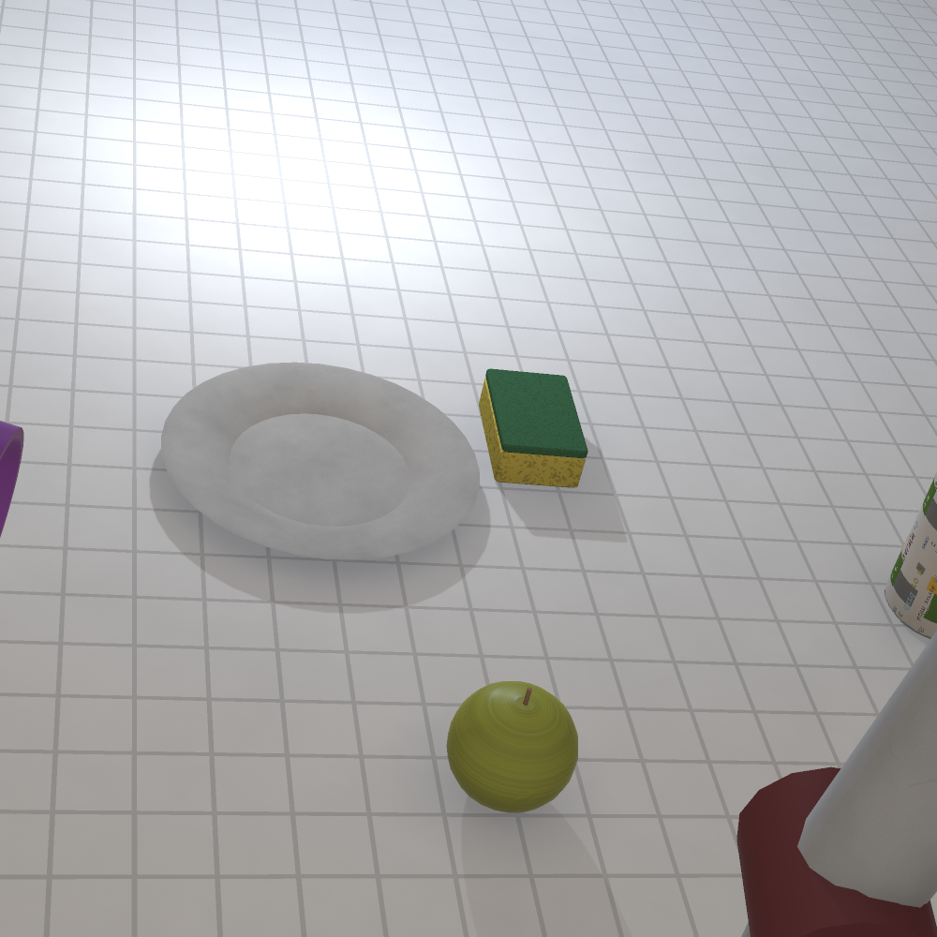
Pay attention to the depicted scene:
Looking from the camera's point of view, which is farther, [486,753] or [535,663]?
[535,663]

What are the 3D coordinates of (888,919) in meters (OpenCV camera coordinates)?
(0.144, 0.155, 0.575)

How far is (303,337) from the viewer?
1.16 m

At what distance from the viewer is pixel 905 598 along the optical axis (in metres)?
1.03

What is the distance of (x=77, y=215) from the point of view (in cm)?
123.2

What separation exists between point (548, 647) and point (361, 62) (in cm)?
76.7

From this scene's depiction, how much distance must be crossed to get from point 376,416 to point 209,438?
115 mm

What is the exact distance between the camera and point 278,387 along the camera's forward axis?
109.0cm

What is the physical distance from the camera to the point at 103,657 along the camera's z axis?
0.89 metres

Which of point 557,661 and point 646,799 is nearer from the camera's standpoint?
point 646,799

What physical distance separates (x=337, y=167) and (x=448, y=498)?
0.44 metres

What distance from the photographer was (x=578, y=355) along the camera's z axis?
3.978ft

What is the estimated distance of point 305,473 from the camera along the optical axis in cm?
103.5

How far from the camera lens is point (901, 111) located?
5.577ft

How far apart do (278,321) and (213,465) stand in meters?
0.19

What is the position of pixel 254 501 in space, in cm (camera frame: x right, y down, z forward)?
(-12.8, 2.0, 100.4)

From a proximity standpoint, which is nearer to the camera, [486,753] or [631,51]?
[486,753]
